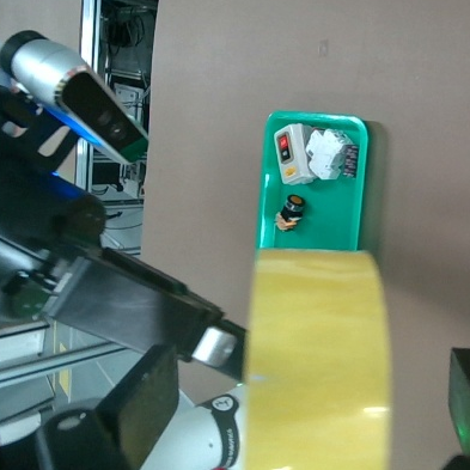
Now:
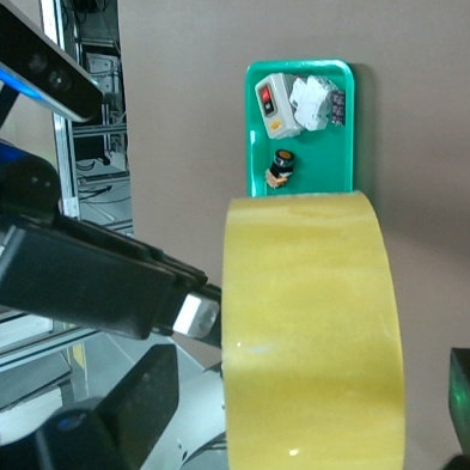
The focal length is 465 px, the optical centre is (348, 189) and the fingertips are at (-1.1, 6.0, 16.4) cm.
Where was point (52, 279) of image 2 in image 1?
[103, 304]
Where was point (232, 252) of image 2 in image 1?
[258, 295]
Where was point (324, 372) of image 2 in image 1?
[326, 401]
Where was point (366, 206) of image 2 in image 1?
[370, 264]
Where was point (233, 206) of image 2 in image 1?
[260, 256]
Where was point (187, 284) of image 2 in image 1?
[210, 317]
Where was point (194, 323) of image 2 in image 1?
[213, 353]
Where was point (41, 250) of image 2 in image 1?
[97, 278]
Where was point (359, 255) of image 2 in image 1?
[361, 306]
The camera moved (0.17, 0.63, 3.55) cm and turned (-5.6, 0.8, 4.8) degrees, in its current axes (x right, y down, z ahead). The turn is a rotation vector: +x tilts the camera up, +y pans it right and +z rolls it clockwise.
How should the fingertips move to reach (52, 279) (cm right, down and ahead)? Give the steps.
Same point in image 1: (103, 304)
Lens distortion: small
Corrected for the turn = (103, 304) rotated by (5.6, -0.8, -4.8) degrees = (108, 277)
Disparity in x = 108 - 52 = 56 px
Pixels from centre = 108 - 348 = -240 px
Depth = (focal length * move right - pixels from centre * move ahead) / disparity = (465 * 0.17 - (-240) * 3.55) / 56 = (79.05 - (-852)) / 56 = 931.05 / 56 = 16.6 cm
Right of the camera = (x - centre x) * depth / focal length = (52 - 348) * 16.6 / 465 = -10.6 cm
Down from the camera = (y - centre y) * depth / focal length = (279 - 189) * 16.6 / 465 = 3.2 cm
Offset = (right, down, depth) - fingertips = (-10.6, 3.2, 16.6) - (-1.1, 6.0, 16.4) = (-9.5, -2.8, 0.2) cm
Is that point where the fingertips would close? no
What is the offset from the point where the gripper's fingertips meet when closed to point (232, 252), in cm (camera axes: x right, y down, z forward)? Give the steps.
Same point in image 1: (258, 295)
Lens distortion: small
Corrected for the turn = (258, 295) rotated by (5.6, -0.8, -4.8) degrees = (260, 256)
Disparity in x = 260 - 232 = 28 px
Pixels from centre = 260 - 348 = -88 px
Depth = (focal length * move right - pixels from centre * move ahead) / disparity = (465 * 0.17 - (-88) * 3.55) / 28 = (79.05 - (-312.4)) / 28 = 391.45 / 28 = 14.0 cm
Right of the camera = (x - centre x) * depth / focal length = (232 - 348) * 14.0 / 465 = -3.5 cm
Down from the camera = (y - centre y) * depth / focal length = (252 - 189) * 14.0 / 465 = 1.9 cm
Offset = (right, down, depth) - fingertips = (-3.5, 1.9, 14.0) - (-1.1, 6.0, 16.4) = (-2.4, -4.1, -2.4) cm
Is that point where the fingertips would close? no
